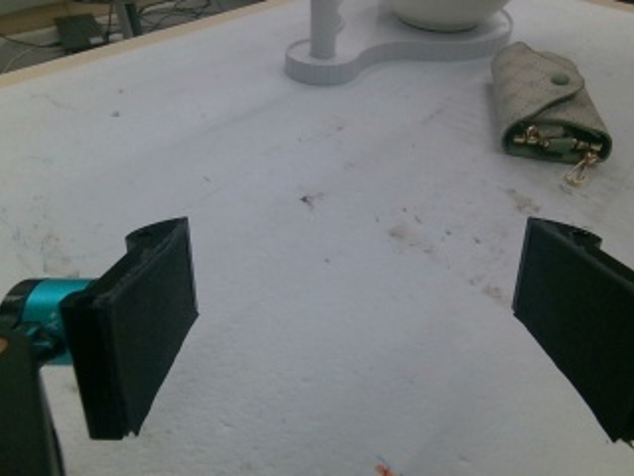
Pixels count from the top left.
Pixel column 464, row 383: how much farther than pixel column 579, row 238? No need to be exact. roughly 7cm
how far between pixel column 464, row 383 and pixel column 579, row 238
No need to be exact. roughly 9cm
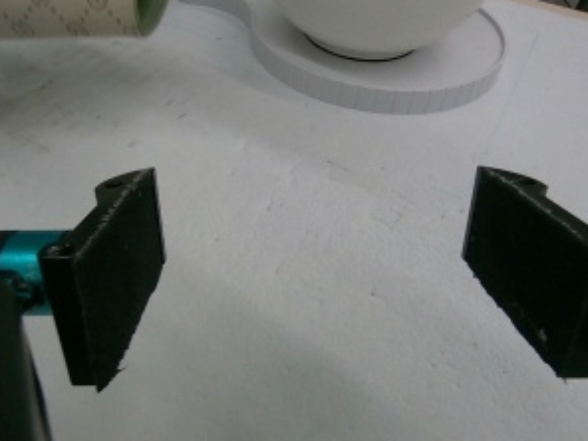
Pixel column 334, row 310: how much farther than pixel column 507, row 277? No need to be exact. roughly 6cm
how far between pixel column 4, row 66 and pixel column 447, row 241
No need to be exact. roughly 27cm
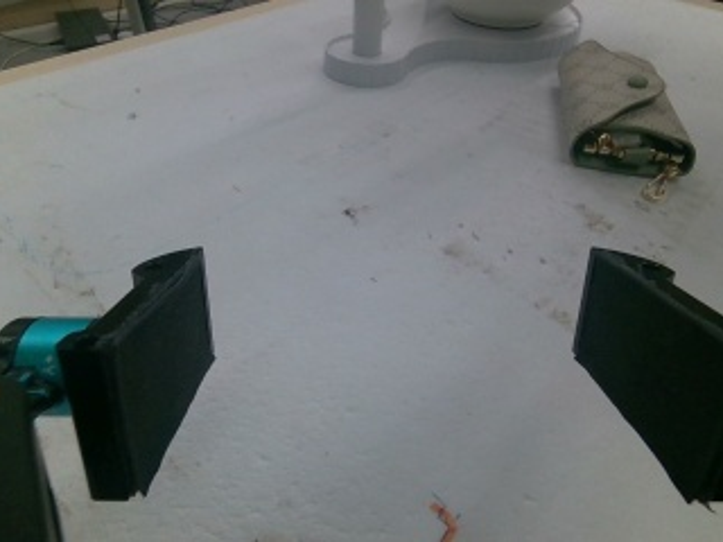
Pixel column 416, row 287: how much farther than pixel column 10, row 342? No need to be exact. roughly 12cm
how far between pixel column 579, row 73 and pixel column 416, row 287
No need to be exact. roughly 19cm
